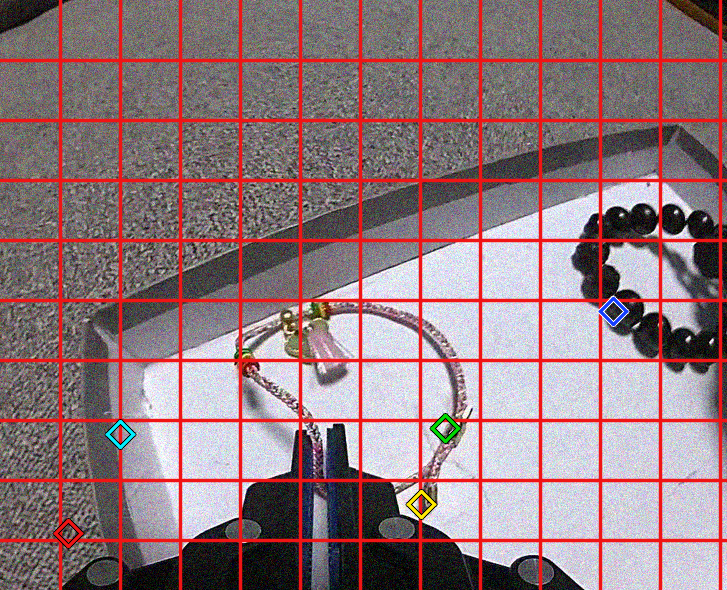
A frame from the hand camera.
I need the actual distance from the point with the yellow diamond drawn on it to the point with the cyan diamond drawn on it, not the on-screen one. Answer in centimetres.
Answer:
9.1 cm
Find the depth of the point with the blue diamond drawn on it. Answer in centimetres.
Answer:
15.6 cm
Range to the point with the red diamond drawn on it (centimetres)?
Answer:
10.4 cm
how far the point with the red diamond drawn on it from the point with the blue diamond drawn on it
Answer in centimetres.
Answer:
21.1 cm
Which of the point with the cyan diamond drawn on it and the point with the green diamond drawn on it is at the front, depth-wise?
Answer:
the point with the cyan diamond drawn on it
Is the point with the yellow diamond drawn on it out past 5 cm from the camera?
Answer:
yes
